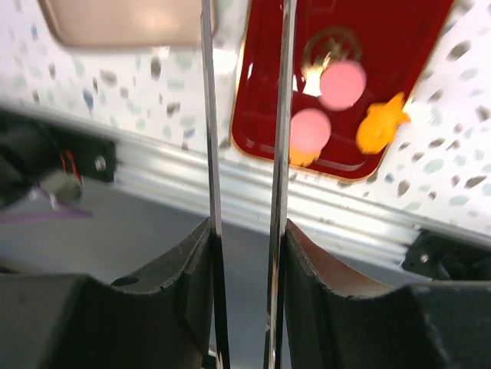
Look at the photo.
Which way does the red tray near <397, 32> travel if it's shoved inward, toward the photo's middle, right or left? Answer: Left.
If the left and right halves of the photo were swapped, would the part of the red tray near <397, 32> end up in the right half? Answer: No.
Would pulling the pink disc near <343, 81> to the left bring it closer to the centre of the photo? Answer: Yes.
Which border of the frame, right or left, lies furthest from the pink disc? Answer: Left.
